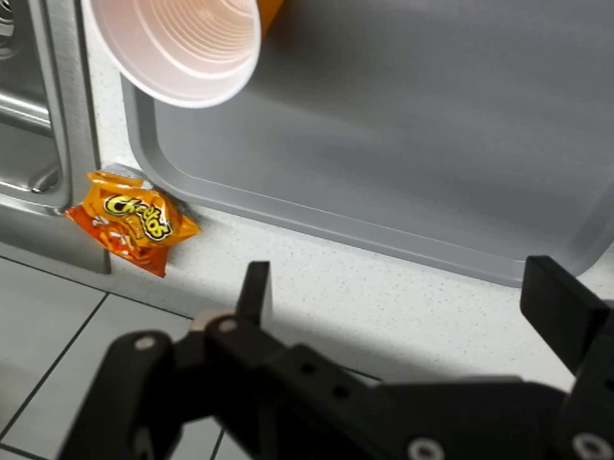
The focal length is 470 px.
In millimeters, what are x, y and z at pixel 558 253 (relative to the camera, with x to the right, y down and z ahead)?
(214, 20, 400)

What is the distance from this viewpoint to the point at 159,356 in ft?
0.340

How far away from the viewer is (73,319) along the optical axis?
570mm

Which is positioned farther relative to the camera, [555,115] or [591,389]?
[555,115]

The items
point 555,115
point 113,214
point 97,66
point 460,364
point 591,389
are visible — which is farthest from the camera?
point 460,364

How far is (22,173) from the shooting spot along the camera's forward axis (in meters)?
0.528

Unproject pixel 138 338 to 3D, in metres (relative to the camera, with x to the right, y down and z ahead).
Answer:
(-0.039, 0.025, 0.108)

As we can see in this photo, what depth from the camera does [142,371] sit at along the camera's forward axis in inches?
3.87

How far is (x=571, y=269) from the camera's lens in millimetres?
399

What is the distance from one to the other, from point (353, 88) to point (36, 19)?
26.9 cm

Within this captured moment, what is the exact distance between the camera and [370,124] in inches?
14.83

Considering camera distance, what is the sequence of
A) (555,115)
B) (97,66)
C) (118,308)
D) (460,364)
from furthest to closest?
(118,308)
(460,364)
(97,66)
(555,115)

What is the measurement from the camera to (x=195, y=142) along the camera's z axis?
1.401ft

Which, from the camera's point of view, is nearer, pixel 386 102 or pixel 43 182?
pixel 386 102

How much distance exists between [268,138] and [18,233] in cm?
37.5

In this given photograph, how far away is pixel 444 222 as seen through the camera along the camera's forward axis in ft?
1.357

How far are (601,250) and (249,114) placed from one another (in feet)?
1.019

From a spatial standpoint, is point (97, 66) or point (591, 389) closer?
point (591, 389)

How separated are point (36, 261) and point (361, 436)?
0.641 m

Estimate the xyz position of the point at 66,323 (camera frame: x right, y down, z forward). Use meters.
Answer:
(-0.290, 0.113, 0.565)

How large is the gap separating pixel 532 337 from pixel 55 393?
19.64 inches

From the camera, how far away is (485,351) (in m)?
0.499

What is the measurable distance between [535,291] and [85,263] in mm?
551
